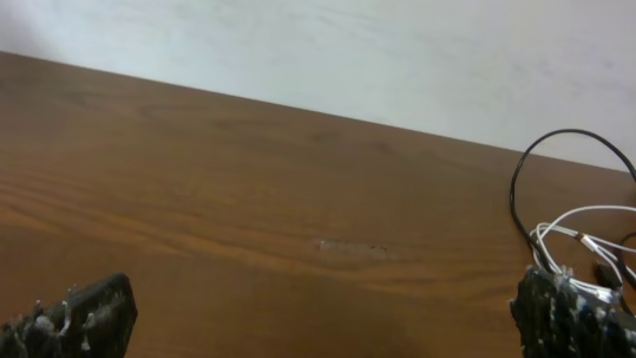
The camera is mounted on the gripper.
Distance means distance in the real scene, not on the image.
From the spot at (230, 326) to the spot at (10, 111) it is 41 cm.
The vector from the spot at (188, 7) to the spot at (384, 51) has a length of 29 cm.
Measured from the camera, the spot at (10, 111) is 45 cm away.
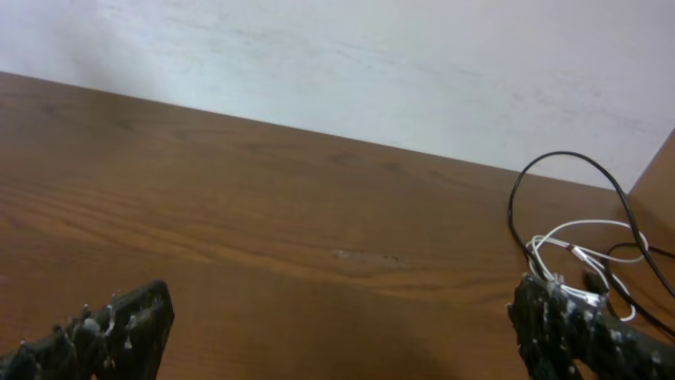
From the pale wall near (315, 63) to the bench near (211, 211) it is 31 cm.
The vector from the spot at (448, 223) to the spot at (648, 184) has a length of 45 cm.
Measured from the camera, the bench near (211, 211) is 38 cm away.
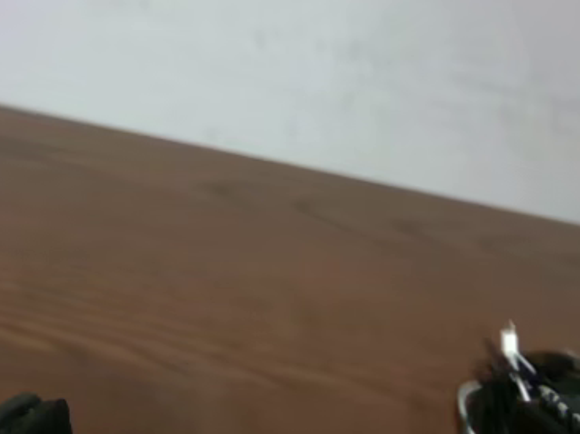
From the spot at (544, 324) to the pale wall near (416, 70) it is 30 cm.
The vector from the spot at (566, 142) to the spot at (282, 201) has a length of 35 cm.
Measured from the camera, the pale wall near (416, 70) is 57 cm away.
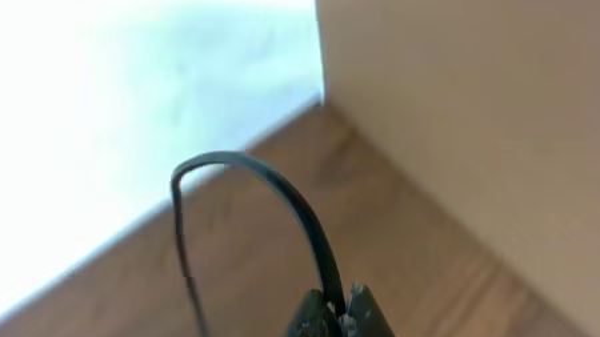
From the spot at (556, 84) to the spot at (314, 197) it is 29 cm.
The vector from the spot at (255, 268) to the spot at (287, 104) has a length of 20 cm.
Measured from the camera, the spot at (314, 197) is 50 cm away.
